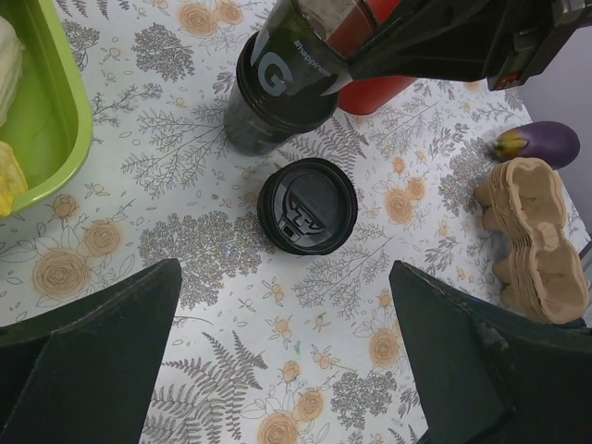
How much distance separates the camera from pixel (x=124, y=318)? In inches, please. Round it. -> Approx. 4 in.
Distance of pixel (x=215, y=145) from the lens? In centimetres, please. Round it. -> Approx. 37 cm.
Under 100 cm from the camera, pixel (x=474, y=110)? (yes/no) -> Yes.
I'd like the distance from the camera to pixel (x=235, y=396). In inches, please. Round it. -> Approx. 13 in.
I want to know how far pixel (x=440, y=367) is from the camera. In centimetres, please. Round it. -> Approx. 10 cm.
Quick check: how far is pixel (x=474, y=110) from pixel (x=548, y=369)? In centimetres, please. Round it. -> Approx. 60 cm.
